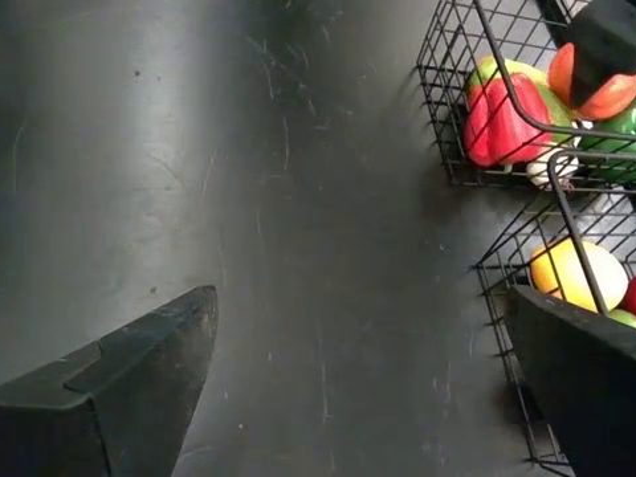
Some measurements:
Query: Estimate how far from the lens the spot at (x=29, y=158) is. Roughly is fine. Answer in a sentence.
Result: From the viewpoint of this photo, the spot at (x=29, y=158) is 0.32 m away.
Query: Which is at less depth: the spot at (x=86, y=100) or the spot at (x=12, y=305)? Answer in a sentence.
Result: Of the spot at (x=86, y=100) and the spot at (x=12, y=305), the shallower in depth is the spot at (x=12, y=305).
Query: If I'm looking through this camera, how far away is the spot at (x=337, y=386)? Roughly is fine. Answer in a sentence.
Result: From the lens, the spot at (x=337, y=386) is about 0.30 m away.
Query: What is the Euclidean distance between the spot at (x=337, y=386) and the spot at (x=29, y=158)? Roughly is fine. Answer in a sentence.
Result: The segment joining the spot at (x=337, y=386) and the spot at (x=29, y=158) has a length of 0.28 m.
Query: Find the distance between the spot at (x=260, y=355) and the camera. Roughly is fine. Tell me briefly.
Result: The depth of the spot at (x=260, y=355) is 0.30 m.
Query: Please report the distance between the lens and the spot at (x=411, y=24). Roughly is fine. Answer in a sentence.
Result: Measured from the camera, the spot at (x=411, y=24) is 0.51 m away.
